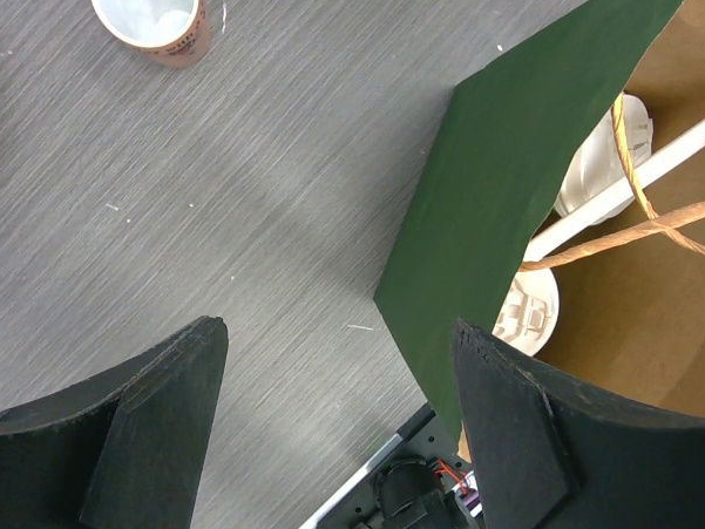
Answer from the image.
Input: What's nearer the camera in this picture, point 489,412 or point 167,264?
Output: point 489,412
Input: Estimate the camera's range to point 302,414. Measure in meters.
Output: 0.437 m
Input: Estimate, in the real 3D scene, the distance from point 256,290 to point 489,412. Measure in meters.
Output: 0.330 m
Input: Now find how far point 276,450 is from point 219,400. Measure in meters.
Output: 0.074 m
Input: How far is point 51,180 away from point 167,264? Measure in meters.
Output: 0.119 m
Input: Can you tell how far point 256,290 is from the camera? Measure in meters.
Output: 0.417 m
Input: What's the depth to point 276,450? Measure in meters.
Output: 0.439 m
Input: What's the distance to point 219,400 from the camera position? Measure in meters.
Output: 0.427 m
